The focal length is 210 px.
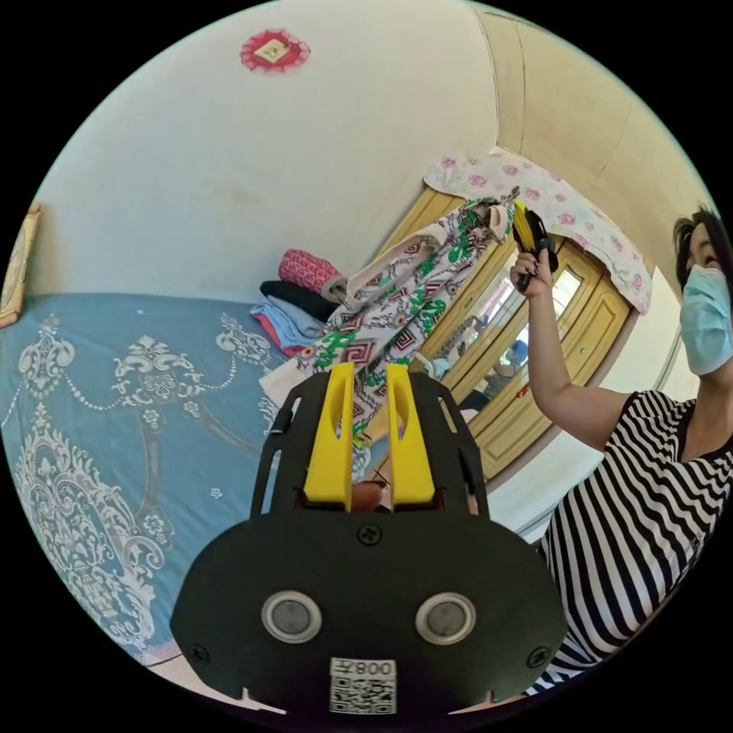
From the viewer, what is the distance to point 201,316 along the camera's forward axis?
0.67m

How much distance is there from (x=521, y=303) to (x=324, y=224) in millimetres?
1306

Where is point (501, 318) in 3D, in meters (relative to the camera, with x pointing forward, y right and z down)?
(1.271, 0.870, -0.358)

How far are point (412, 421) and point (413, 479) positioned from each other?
0.083 feet

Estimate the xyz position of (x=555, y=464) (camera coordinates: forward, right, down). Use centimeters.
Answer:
(104.3, 123.2, 61.7)

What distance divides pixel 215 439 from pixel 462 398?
1480 millimetres

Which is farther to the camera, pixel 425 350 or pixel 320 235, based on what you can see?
pixel 425 350

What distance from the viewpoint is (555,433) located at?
3.381ft

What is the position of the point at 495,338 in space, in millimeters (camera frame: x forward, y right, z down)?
(1313, 837, -228)

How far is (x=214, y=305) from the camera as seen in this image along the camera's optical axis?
0.76 m

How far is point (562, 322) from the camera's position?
1.00 metres

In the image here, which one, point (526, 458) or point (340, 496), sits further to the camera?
point (526, 458)

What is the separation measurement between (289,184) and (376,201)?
62.1 centimetres

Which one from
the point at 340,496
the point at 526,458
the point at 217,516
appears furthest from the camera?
the point at 526,458

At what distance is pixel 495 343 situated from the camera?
1315 mm

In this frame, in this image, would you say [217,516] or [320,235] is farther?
[320,235]

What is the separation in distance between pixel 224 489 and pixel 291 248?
3.416ft

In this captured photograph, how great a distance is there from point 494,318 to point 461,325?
0.767 ft

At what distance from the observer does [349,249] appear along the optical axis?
1.25m

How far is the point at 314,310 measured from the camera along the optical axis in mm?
836

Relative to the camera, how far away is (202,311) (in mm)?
687

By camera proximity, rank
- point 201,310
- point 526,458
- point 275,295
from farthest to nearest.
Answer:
point 526,458 → point 275,295 → point 201,310

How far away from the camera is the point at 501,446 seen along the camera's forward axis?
48.75 inches
